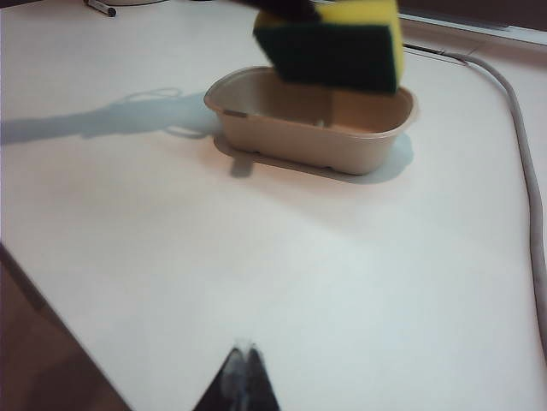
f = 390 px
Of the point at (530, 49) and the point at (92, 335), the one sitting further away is the point at (530, 49).
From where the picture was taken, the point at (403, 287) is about 246 millimeters away.
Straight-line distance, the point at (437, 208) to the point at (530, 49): 434 millimeters.
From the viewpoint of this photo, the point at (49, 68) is 549 millimeters away.
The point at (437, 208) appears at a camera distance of 304 millimeters.
